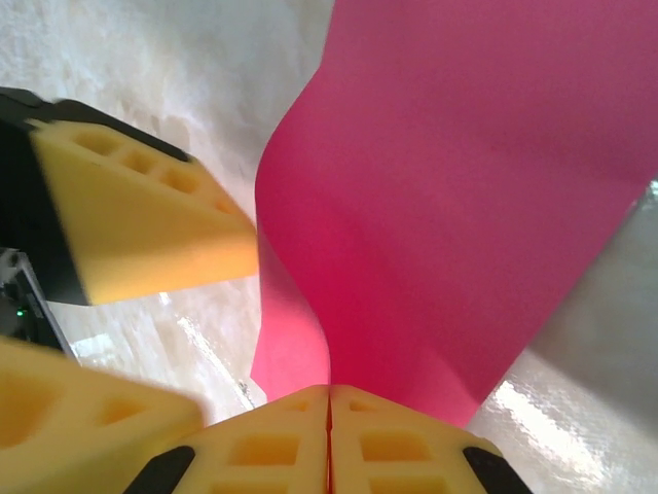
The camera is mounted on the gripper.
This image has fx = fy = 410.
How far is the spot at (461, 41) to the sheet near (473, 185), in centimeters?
About 3.5cm.

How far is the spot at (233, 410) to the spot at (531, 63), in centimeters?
About 18.8cm.

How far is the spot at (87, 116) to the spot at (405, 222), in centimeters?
About 10.1cm.

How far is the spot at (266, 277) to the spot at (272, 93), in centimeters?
About 6.7cm.

